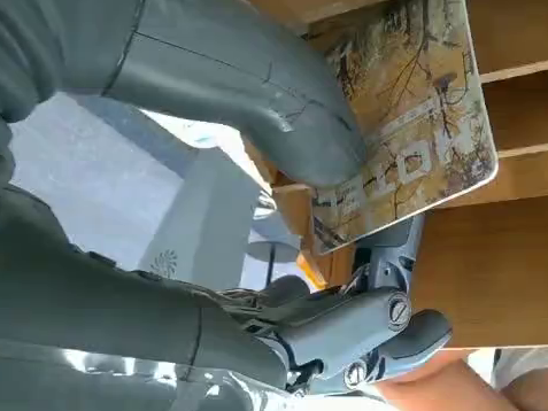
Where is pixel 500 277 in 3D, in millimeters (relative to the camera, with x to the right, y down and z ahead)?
(100, 32, 209)

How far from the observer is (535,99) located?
0.154 metres

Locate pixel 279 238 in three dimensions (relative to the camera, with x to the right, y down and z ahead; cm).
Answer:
(3.8, 16.0, 246.9)

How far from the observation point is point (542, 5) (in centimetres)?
13.6

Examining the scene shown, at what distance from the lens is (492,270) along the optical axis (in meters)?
0.212

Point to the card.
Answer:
(406, 117)

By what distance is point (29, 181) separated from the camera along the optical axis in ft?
7.318

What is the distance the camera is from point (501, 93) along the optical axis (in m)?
0.161

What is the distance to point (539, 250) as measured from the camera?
0.205 meters

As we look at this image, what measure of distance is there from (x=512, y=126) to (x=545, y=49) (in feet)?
0.099

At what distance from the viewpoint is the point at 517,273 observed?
0.205m

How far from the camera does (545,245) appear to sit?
0.205 meters

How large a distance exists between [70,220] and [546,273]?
2614 mm
